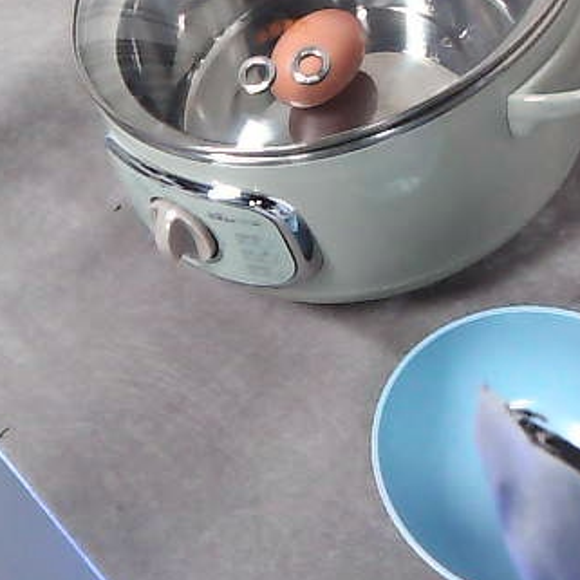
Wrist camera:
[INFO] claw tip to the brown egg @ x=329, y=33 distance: 32.1 cm
